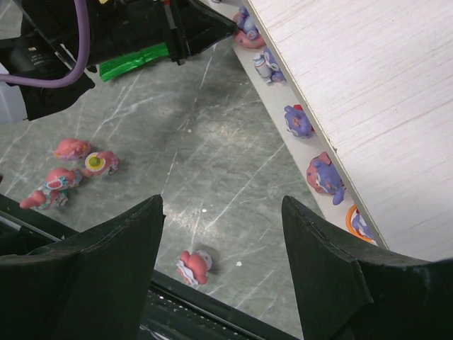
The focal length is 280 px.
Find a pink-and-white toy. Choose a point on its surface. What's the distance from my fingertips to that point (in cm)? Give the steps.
Where the fingertips would meet: pixel (221, 203), depth ~ 14.9 cm
Pink-and-white toy: pixel (100, 163), depth ~ 47.2 cm
Ahead = object depth - fingertip depth = 47.2 - 14.9 = 32.3 cm
Right of the fingertips ~ -21.9 cm
Down from the fingertips ~ -2.7 cm
Distance = sqrt(ahead**2 + right**2 + down**2) = sqrt(32.3**2 + (-21.9)**2 + (-2.7)**2) = 39.1 cm
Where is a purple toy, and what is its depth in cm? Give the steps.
Position in the image: (298, 123)
Edge pixels: (288, 105), (304, 137)
Size in the image = sqrt((304 - 288)**2 + (137 - 105)**2) = 36 px
Actual size ~ 4.5 cm
Depth = focal length * actual size / size in the image = 280 * 4.5 / 36 = 35.0 cm
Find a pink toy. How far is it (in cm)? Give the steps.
Position in the image: (71, 149)
Edge pixels: (72, 138), (72, 159)
Size in the image = 159 - 138 = 21 px
Actual size ~ 3.8 cm
Depth = focal length * actual size / size in the image = 280 * 3.8 / 21 = 50.7 cm
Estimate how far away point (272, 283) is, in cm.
45.4
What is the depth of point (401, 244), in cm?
10.7
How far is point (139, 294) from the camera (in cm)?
11.3
